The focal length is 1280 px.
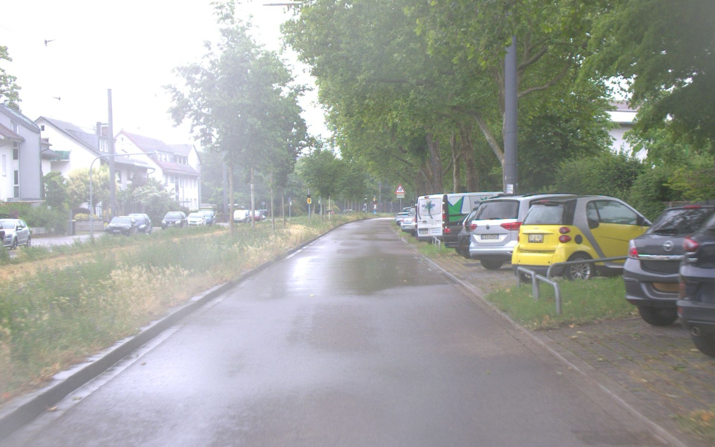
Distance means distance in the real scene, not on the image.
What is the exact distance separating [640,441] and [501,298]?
1079 centimetres

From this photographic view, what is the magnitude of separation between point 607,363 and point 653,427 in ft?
9.99

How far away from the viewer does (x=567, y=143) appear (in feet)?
210

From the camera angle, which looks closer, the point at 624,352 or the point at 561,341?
the point at 624,352

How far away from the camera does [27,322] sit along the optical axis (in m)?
11.4

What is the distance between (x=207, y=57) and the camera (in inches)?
1344

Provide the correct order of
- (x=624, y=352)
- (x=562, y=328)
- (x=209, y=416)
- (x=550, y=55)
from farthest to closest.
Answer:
(x=550, y=55) > (x=562, y=328) > (x=624, y=352) > (x=209, y=416)

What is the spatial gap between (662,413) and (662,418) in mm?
106

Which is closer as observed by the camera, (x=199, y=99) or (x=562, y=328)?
(x=562, y=328)

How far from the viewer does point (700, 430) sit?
8.17 meters

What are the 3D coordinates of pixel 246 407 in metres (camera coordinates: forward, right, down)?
(9.47, -0.82, 1.35)

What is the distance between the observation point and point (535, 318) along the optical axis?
15.4 meters

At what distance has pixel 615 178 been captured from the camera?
44229 millimetres

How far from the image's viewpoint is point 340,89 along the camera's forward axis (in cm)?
5782

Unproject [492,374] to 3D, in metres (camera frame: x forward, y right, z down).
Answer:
(11.24, 1.18, 1.32)

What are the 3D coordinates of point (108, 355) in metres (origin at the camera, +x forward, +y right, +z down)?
(11.92, -2.32, 1.22)

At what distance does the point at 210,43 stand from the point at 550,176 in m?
36.0

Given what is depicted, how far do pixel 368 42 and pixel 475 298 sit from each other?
84.4ft

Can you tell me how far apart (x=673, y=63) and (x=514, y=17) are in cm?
415

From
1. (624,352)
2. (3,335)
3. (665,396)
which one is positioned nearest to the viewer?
(665,396)

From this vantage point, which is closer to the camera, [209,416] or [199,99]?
[209,416]

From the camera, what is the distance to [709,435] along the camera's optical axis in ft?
26.2

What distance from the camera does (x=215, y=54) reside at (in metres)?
33.9
